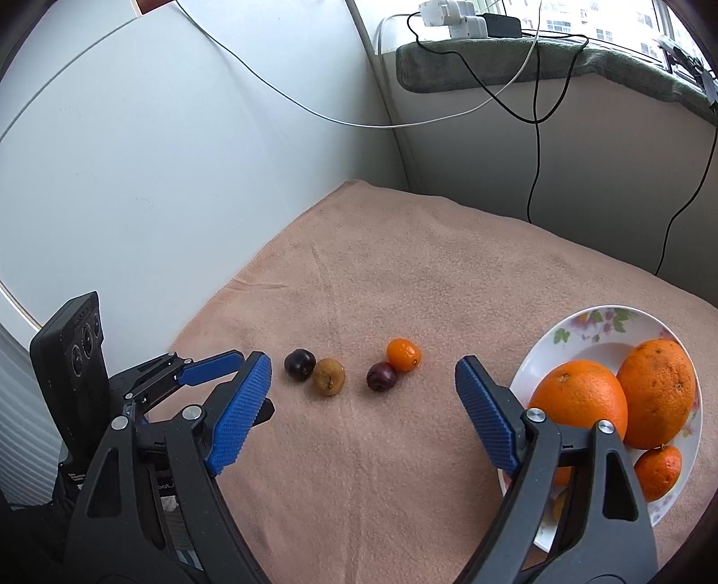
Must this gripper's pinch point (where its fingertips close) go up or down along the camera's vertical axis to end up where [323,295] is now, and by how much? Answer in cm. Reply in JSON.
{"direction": "up", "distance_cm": 2.3}

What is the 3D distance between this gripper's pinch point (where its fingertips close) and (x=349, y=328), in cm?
12.4

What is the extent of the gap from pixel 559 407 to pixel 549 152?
1.119 feet

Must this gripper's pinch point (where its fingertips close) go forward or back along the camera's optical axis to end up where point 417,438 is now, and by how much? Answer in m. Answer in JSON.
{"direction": "forward", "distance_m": 0.042}

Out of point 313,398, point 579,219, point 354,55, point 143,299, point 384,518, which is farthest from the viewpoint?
point 354,55

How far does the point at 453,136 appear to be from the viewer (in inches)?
15.13

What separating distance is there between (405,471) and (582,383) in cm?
12.7

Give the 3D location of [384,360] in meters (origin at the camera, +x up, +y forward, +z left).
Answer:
(-0.064, 0.222, -0.020)

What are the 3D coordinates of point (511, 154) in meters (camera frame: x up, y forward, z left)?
(0.189, 0.329, -0.221)

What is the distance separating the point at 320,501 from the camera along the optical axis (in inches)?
6.04

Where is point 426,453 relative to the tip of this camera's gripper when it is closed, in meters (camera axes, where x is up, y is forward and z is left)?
(-0.081, 0.032, -0.044)

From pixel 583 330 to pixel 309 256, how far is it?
304mm

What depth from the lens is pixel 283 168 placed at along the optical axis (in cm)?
34.8

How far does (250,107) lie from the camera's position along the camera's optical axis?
0.276m

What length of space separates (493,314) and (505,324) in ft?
0.046

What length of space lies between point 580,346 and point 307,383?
0.732ft

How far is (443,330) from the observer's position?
0.724 ft

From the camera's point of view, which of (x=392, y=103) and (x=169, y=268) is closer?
(x=169, y=268)

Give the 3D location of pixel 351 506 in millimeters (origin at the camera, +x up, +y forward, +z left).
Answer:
(-157, 146, 7)

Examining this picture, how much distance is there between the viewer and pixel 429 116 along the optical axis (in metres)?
0.387

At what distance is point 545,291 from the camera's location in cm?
20.5

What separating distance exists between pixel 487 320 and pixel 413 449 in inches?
4.65

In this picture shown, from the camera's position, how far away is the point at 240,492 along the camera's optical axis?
16.8cm

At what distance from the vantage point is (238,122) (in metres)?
0.275

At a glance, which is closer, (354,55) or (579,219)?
(579,219)

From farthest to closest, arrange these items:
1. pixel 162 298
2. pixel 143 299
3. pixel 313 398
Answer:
pixel 162 298 → pixel 143 299 → pixel 313 398
